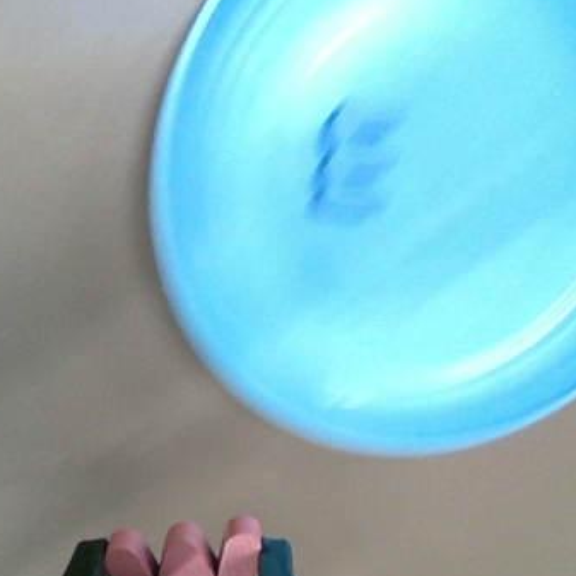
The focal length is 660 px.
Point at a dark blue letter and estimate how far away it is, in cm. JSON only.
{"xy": [356, 163], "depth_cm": 22.4}
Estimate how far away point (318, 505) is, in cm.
29.0
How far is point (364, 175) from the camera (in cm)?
22.7
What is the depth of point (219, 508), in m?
0.284
